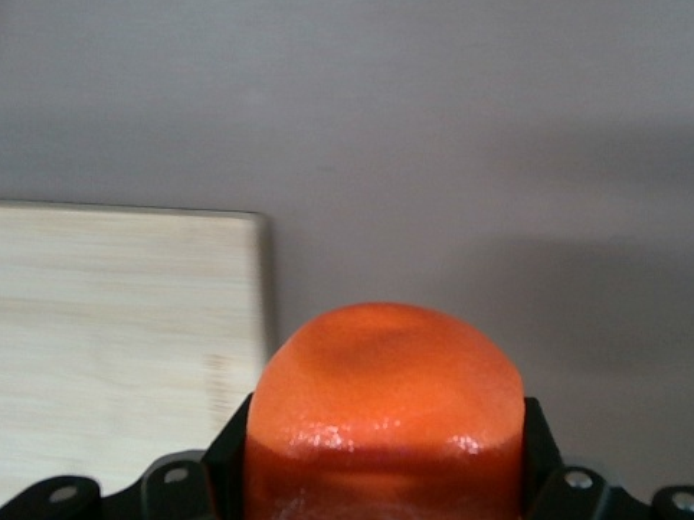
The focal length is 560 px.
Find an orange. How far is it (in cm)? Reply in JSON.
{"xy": [383, 448], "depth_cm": 12.4}
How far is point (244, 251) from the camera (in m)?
0.31
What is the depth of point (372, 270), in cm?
32.3
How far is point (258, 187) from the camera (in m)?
0.32
